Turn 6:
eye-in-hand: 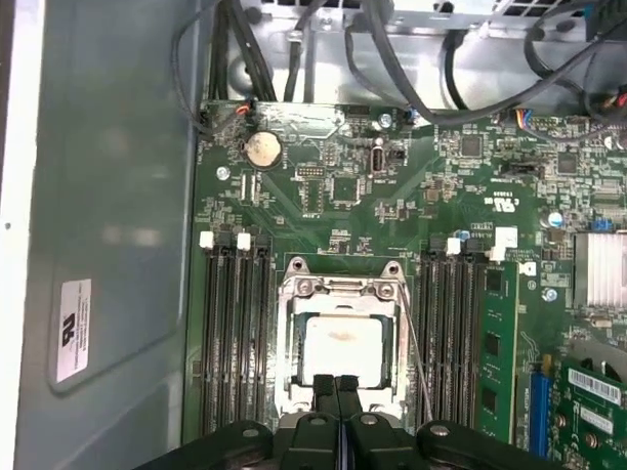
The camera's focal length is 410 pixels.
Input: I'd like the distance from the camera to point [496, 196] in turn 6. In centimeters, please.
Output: Roughly 24.0 cm.
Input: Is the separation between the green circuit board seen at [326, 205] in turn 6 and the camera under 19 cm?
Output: No.
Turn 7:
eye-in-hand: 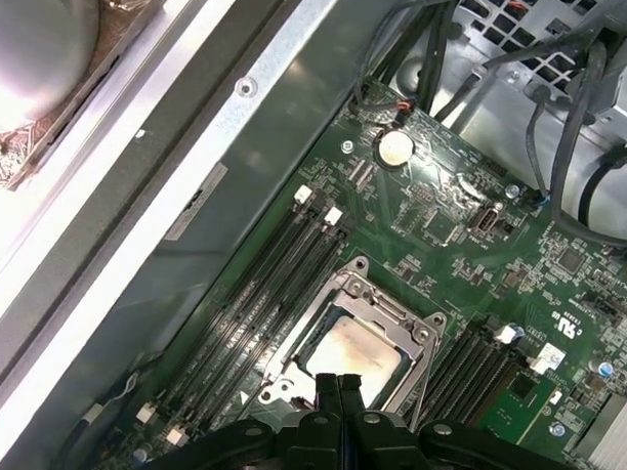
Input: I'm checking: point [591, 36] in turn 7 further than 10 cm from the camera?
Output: Yes.
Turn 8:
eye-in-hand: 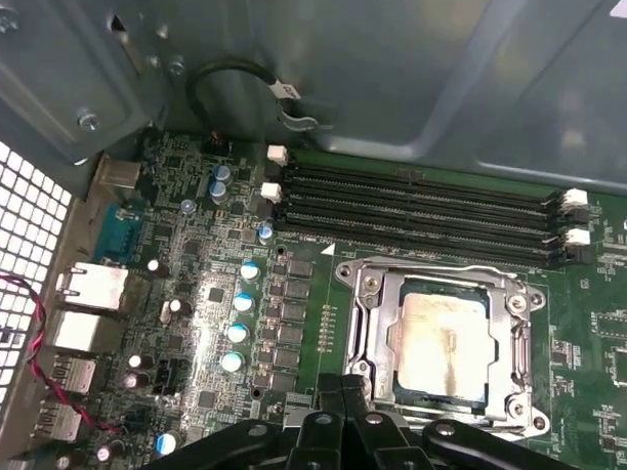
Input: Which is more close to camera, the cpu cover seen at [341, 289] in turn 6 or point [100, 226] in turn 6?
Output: Point [100, 226] in turn 6.
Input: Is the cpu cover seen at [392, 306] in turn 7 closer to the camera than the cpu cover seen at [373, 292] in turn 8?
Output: No.
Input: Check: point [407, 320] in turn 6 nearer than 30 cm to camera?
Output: Yes.
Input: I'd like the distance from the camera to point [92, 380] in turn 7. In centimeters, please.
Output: Roughly 16.2 cm.
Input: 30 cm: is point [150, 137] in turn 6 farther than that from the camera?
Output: No.
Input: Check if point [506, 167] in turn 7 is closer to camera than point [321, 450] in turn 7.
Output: No.
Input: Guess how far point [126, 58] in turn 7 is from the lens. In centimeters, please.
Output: Roughly 26.8 cm.
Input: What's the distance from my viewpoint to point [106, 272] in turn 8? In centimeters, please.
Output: Roughly 16.3 cm.
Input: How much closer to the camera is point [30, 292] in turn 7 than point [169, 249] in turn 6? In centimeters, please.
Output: 12.3 cm.
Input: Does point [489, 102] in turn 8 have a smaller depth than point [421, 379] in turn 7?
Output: Yes.
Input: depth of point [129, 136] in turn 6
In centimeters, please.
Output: Roughly 16.1 cm.
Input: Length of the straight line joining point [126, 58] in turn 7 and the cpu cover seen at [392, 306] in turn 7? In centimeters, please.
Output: Roughly 23.4 cm.
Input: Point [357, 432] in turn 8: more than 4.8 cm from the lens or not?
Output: Yes.
